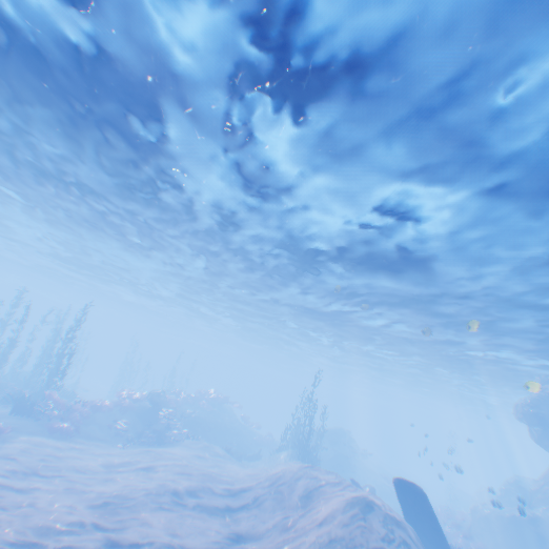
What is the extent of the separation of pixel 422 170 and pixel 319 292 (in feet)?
45.3

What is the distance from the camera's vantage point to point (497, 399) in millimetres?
39359

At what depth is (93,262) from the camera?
3453 cm

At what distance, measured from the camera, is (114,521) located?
1209cm

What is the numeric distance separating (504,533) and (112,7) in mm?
36510

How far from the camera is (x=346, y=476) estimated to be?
32986mm

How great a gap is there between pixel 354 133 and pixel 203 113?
15.3ft

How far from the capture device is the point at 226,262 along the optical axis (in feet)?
74.0

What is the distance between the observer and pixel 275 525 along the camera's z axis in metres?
13.0

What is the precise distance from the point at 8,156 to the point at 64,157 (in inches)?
162

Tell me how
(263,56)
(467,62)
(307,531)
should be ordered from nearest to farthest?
(467,62), (263,56), (307,531)

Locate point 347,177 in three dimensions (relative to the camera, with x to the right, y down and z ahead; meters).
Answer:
(2.45, -3.25, 10.96)

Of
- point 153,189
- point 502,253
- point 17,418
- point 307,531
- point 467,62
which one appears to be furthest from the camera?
point 17,418

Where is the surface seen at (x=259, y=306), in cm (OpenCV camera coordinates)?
(-132, 289, 3134)

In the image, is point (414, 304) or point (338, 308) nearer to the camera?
point (414, 304)

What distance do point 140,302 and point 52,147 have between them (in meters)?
37.4

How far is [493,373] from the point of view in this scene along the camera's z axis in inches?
1143

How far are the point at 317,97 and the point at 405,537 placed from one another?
13.1 m

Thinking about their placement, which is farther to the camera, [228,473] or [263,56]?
[228,473]

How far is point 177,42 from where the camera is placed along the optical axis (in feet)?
27.2

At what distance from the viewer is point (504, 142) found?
7947mm

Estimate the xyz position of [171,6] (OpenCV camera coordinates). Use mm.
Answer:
(-2287, -6029, 7486)

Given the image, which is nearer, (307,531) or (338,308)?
(307,531)
